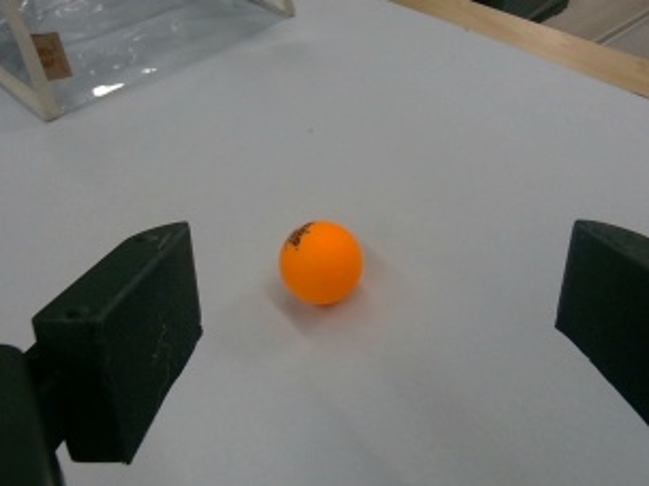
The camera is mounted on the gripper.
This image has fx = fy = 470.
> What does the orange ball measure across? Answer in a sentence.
The real-world width of the orange ball is close to 3.8 cm.
